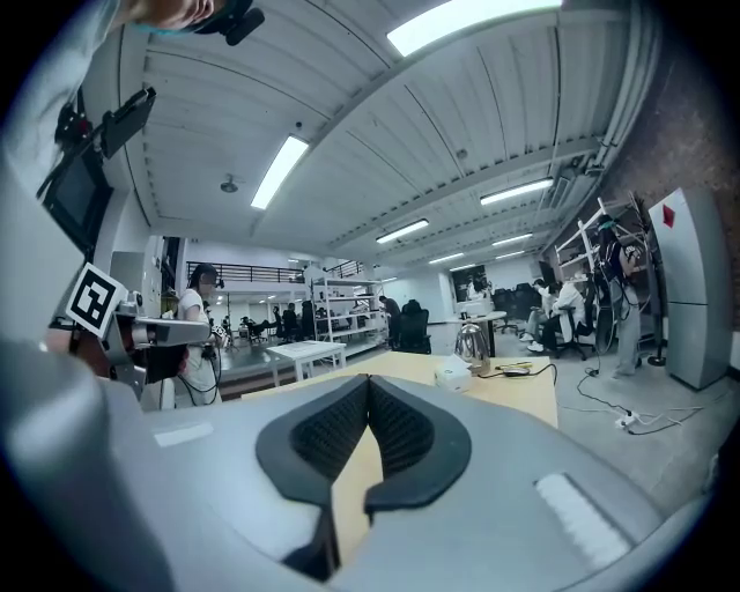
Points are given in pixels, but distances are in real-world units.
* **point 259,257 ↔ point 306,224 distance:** 4.10m
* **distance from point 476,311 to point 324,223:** 3.16m
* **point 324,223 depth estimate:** 3.32m
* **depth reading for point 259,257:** 6.04m
